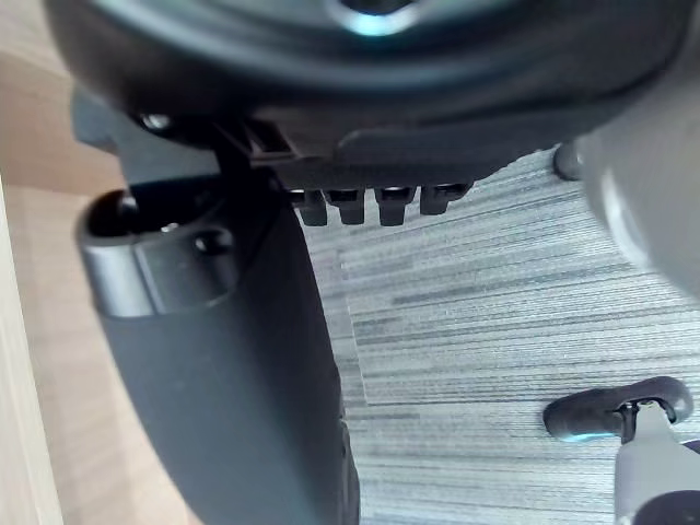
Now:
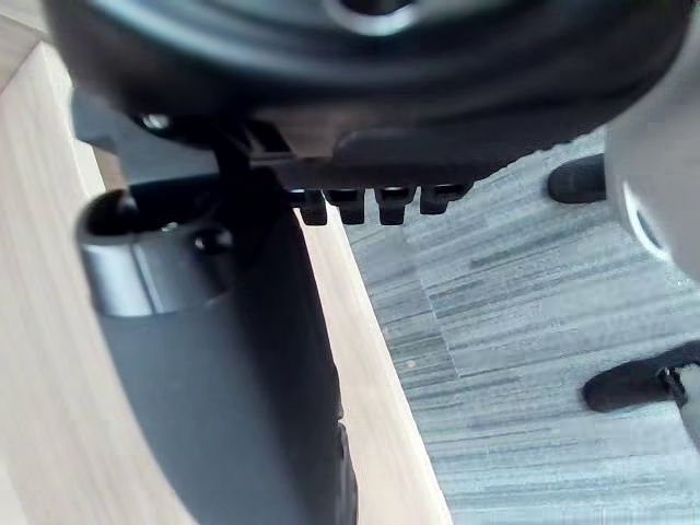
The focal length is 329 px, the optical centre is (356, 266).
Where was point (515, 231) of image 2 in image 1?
[436, 277]
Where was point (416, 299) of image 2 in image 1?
[341, 323]
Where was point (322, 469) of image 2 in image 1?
on the gripper
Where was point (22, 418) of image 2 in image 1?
out of view
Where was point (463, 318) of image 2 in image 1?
[379, 349]
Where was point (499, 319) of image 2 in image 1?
[410, 357]
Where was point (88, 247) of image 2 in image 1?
on the gripper
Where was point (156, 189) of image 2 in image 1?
on the gripper
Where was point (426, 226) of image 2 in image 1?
[360, 256]
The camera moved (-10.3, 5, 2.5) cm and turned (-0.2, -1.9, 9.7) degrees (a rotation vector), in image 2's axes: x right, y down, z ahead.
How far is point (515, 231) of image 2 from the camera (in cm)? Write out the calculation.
In image 1: (436, 277)
Lens distortion: small
Corrected for the turn = (436, 277) rotated by (0.2, 1.9, -9.7) degrees = (448, 261)
Disparity in x = 448 - 515 = -67 px
Pixels from centre = 448 - 356 = 92 px
Depth = (focal length * move right - pixels from centre * move ahead) / disparity = (329 * (-10.3) - 92 * 2.5) / (-67) = (-3388.7 - 230) / (-67) = -3618.7 / (-67) = 54.0 cm
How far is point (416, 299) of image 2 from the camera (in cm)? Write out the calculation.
In image 1: (341, 323)
Lens distortion: small
Corrected for the turn = (341, 323) rotated by (0.2, 1.9, -9.7) degrees = (362, 323)
Disparity in x = 362 - 416 = -54 px
Pixels from centre = 362 - 356 = 6 px
Depth = (focal length * move right - pixels from centre * move ahead) / disparity = (329 * (-10.3) - 6 * 2.5) / (-54) = (-3388.7 - 15) / (-54) = -3403.7 / (-54) = 63.0 cm
